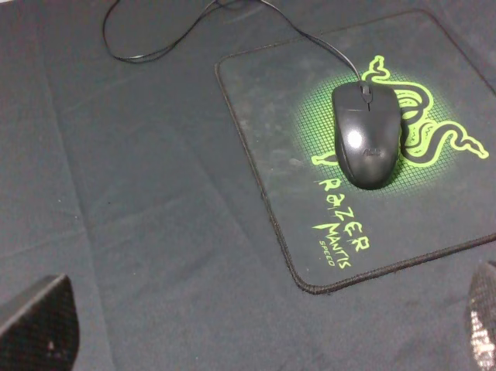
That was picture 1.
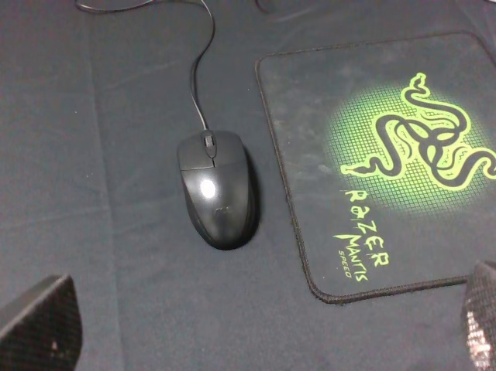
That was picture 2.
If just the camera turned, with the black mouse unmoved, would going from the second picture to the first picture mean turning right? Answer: no
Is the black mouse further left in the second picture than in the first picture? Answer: yes
